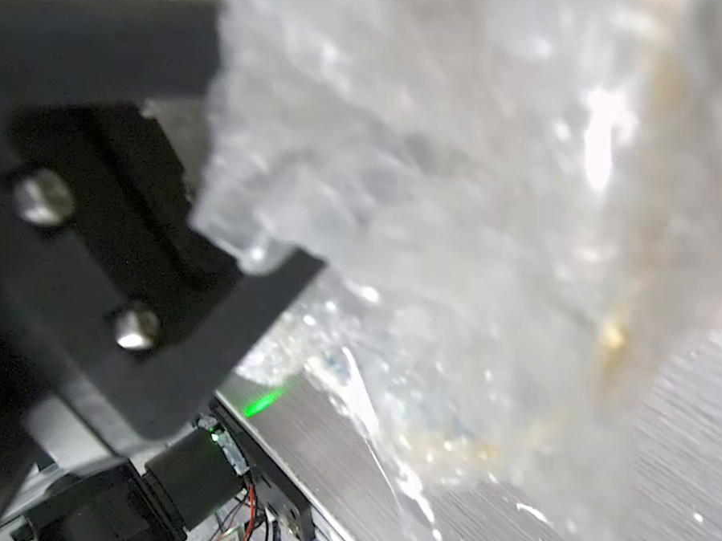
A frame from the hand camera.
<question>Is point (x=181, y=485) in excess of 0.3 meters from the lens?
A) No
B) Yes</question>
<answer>B) Yes</answer>
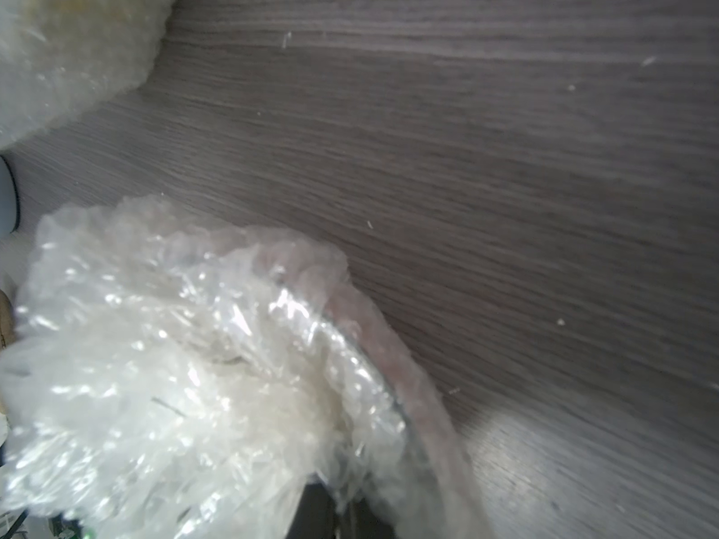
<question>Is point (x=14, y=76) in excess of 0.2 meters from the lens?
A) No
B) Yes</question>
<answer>A) No</answer>
